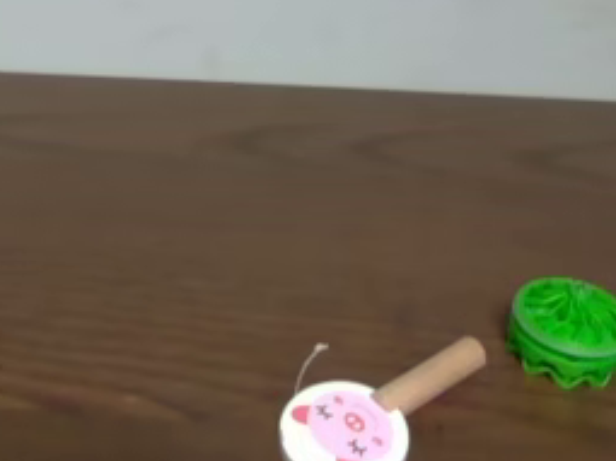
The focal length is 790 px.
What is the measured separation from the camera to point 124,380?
33.5cm

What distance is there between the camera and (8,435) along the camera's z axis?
0.997ft

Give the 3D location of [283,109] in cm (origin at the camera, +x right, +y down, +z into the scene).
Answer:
(-1.9, -8.8, 57.3)

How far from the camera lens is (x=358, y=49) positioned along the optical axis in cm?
59.4

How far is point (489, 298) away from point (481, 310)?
1.1cm

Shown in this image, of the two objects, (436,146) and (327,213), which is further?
(436,146)

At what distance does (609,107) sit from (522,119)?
7.7cm

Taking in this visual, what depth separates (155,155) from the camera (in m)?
0.504

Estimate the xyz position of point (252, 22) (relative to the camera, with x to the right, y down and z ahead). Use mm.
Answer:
(-42, -155, 582)

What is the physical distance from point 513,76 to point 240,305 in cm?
33.2

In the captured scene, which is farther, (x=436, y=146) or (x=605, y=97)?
(x=605, y=97)

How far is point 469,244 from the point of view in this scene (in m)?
0.442

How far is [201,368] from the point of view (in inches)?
13.56

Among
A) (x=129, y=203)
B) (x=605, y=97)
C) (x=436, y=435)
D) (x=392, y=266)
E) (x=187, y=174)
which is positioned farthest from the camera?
(x=605, y=97)

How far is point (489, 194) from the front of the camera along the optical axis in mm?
490

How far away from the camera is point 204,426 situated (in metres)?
0.317

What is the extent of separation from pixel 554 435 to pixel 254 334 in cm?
13.4

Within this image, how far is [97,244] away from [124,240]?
15 millimetres

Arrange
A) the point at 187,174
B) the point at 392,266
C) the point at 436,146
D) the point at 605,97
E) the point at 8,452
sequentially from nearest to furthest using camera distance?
the point at 8,452, the point at 392,266, the point at 187,174, the point at 436,146, the point at 605,97

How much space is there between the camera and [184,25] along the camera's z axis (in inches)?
22.93

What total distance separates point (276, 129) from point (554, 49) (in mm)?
220

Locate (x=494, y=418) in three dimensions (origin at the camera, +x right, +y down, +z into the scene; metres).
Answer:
(0.076, 0.078, 0.335)

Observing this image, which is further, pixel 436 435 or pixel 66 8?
pixel 66 8
